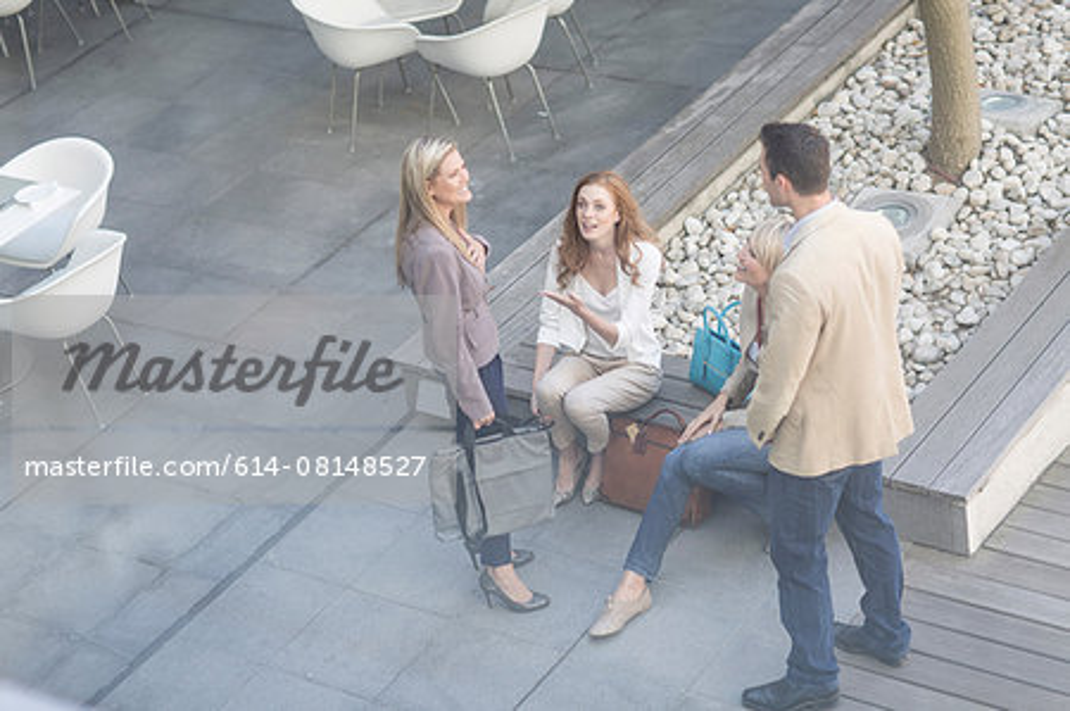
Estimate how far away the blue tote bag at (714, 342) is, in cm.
1256.2
